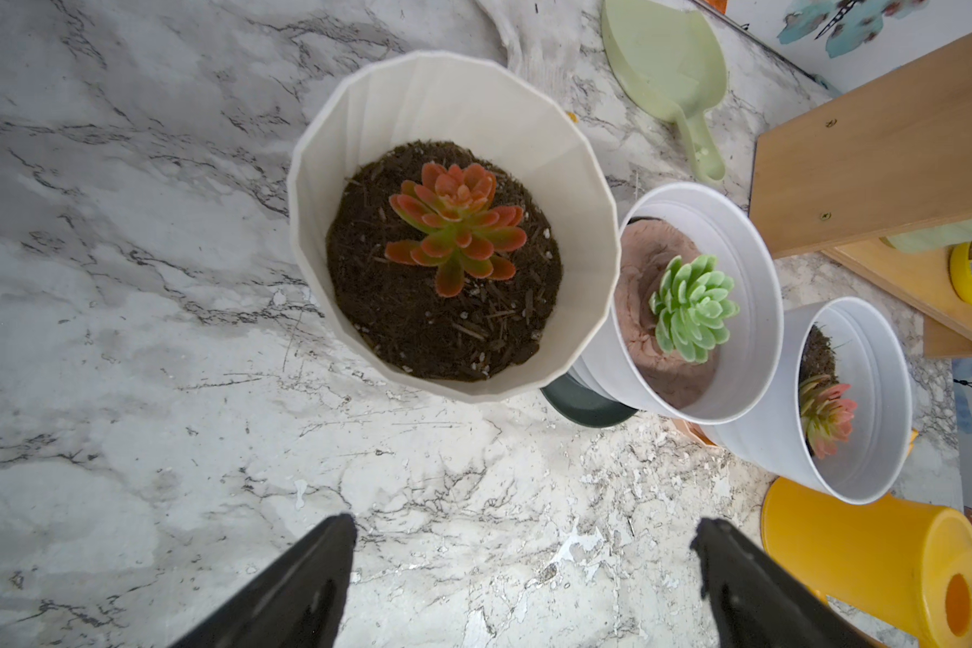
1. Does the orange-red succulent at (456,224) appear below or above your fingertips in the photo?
above
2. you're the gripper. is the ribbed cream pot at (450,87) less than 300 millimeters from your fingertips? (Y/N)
Y
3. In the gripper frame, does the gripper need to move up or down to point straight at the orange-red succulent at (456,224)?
up
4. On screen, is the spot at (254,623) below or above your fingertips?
below
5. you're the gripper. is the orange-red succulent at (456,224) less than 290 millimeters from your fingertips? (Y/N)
Y
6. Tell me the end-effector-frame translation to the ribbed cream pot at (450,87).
left by 34 millimeters / up by 105 millimeters / forward by 136 millimeters
